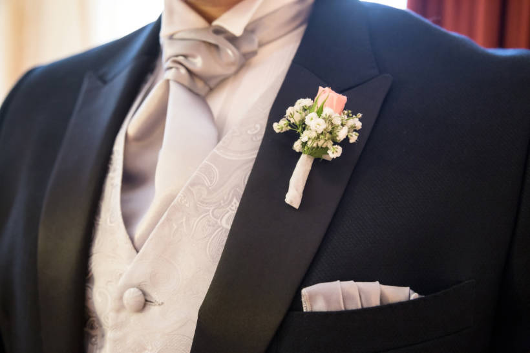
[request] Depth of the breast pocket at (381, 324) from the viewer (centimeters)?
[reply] 45.3
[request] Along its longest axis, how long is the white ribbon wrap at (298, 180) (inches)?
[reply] 1.3
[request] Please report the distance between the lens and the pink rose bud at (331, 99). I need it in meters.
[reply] 0.464
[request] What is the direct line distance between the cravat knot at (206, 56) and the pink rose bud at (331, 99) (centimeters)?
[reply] 12.9
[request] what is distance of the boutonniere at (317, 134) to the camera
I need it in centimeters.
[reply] 45.4
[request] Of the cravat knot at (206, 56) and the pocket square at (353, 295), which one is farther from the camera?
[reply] cravat knot
